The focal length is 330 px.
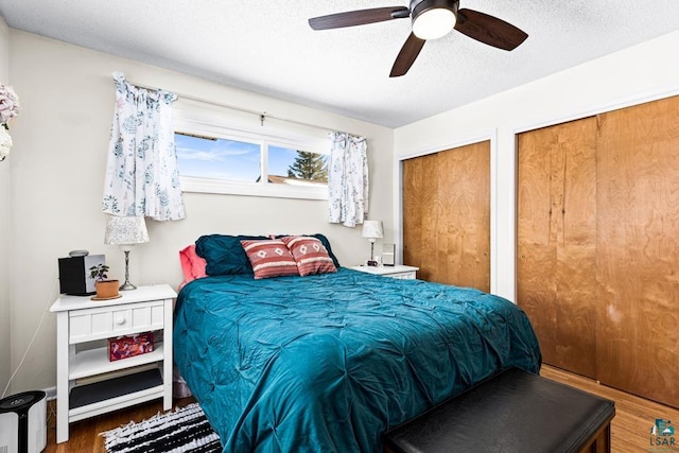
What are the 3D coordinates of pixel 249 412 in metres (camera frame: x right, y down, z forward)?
(-0.31, 0.64, 1.14)

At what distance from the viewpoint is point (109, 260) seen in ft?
7.97

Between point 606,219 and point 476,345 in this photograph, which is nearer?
point 476,345

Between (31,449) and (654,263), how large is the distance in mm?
3796

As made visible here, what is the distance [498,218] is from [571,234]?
0.61m

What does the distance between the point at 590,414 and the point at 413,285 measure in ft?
3.66

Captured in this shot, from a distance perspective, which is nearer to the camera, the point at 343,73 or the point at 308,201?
the point at 343,73

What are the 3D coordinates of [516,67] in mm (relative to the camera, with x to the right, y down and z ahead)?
(1419, -1278, 2666)

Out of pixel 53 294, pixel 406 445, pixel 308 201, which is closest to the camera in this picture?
pixel 406 445

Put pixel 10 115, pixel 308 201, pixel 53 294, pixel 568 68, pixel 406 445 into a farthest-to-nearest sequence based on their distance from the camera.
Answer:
1. pixel 308 201
2. pixel 568 68
3. pixel 53 294
4. pixel 10 115
5. pixel 406 445

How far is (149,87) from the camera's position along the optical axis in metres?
2.59

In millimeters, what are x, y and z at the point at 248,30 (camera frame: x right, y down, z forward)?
(-592, -1281, 2166)

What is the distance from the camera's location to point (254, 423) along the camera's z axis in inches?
43.8

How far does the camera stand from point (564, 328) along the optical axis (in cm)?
271

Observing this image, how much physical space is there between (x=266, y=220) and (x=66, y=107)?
1.68 meters

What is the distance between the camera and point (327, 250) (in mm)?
3160

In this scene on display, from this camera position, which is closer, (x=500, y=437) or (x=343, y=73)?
(x=500, y=437)

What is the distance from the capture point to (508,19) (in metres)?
2.06

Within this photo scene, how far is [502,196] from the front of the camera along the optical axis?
3113 millimetres

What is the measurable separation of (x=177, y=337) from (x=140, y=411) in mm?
489

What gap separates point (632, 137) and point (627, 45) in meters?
0.65

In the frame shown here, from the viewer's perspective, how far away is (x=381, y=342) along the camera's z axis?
123 cm

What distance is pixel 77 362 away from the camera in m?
2.04
